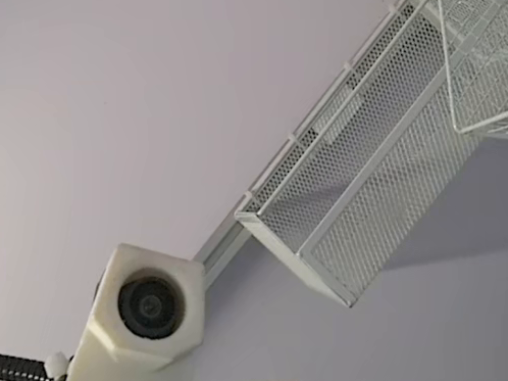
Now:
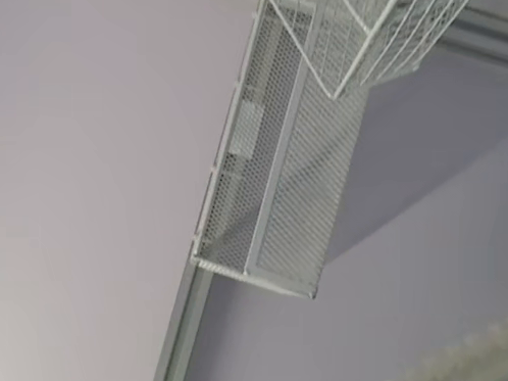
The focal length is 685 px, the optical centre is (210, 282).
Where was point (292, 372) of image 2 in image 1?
[282, 361]
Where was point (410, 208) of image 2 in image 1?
[454, 262]
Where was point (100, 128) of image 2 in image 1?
[199, 45]
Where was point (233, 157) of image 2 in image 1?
[313, 134]
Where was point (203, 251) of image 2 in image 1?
[252, 211]
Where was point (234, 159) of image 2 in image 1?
[313, 136]
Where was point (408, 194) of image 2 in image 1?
[458, 248]
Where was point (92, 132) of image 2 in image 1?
[189, 45]
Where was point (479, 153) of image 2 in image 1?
out of view
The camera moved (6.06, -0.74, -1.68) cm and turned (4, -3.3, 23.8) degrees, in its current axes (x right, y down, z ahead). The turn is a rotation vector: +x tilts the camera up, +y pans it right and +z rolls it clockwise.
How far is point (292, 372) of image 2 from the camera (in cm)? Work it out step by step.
Match in image 1: (282, 361)
Lens distortion: small, but non-square pixels can throw off triangulation
Estimated depth ~ 68.3 cm
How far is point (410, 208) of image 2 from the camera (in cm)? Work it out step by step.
Match in image 1: (454, 262)
Lens distortion: small
Without the rotation = (454, 262) rotated by (-4, 3.3, -23.8) degrees = (477, 202)
Parallax in x = 477 - 410 = 67 px
Pixels from centre = 477 - 210 = 267 px
Depth = (focal length * move right - pixels from centre * move ahead) / parallax = (685 * 6.06 - 267 * (-1.68)) / 67 = (4151.1 - (-448.56)) / 67 = 4599.66 / 67 = 68.7 cm
